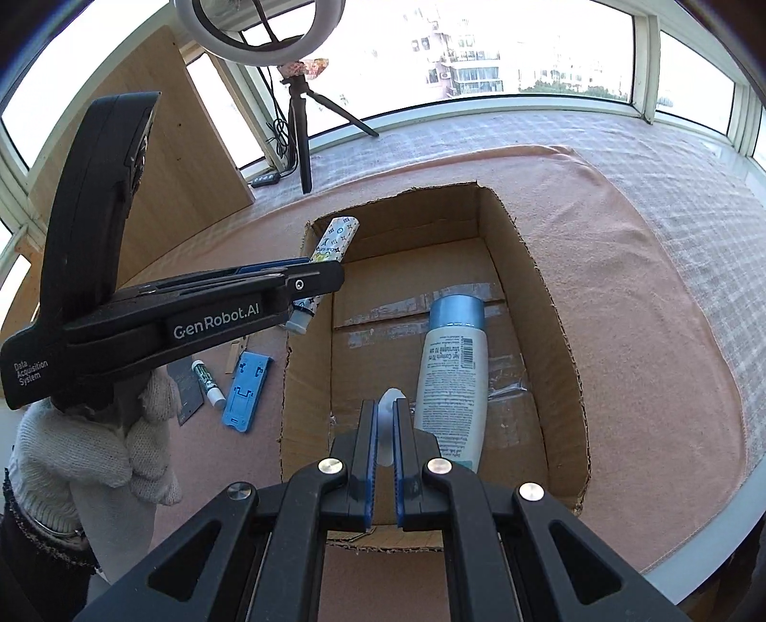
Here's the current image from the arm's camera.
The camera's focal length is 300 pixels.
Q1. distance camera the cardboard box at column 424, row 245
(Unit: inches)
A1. around 11.1 inches

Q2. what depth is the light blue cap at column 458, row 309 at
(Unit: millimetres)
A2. around 209 millimetres

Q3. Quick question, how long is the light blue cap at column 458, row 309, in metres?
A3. around 0.040 metres

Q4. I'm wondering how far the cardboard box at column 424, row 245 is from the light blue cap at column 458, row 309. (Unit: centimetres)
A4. around 10.1 centimetres

